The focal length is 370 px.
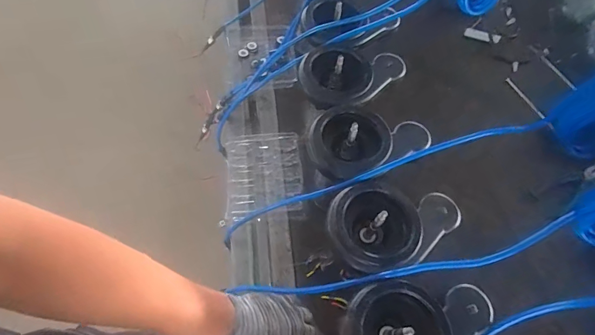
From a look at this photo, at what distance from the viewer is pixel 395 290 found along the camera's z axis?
418mm

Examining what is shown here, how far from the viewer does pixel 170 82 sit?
2.180 metres

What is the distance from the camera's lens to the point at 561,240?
614 millimetres

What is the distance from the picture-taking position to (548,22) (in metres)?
0.911

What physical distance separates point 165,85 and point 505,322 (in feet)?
7.082

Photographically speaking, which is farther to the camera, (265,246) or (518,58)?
(518,58)

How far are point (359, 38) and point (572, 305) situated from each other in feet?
1.525

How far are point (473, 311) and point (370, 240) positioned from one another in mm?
143

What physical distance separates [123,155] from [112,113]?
0.256m

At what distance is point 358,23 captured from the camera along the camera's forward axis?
0.619 m

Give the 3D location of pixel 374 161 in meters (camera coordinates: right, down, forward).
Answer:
(0.104, -0.008, 0.506)

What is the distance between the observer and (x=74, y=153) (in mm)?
2141

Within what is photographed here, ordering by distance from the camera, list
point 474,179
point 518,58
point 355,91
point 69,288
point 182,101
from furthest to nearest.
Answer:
point 182,101, point 518,58, point 474,179, point 355,91, point 69,288

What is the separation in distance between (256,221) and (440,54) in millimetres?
592

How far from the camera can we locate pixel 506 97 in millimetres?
824

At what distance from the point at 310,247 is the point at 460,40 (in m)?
0.627

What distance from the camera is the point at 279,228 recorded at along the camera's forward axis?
0.630 m

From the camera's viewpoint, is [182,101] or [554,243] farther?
[182,101]

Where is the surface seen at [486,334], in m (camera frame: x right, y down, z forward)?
(0.210, 0.186, 0.415)

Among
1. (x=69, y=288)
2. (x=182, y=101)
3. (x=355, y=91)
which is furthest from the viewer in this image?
(x=182, y=101)

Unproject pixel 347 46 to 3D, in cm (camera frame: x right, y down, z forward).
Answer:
(8.5, -20.4, 62.9)

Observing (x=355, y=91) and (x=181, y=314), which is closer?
(x=181, y=314)

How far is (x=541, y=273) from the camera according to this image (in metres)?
0.618
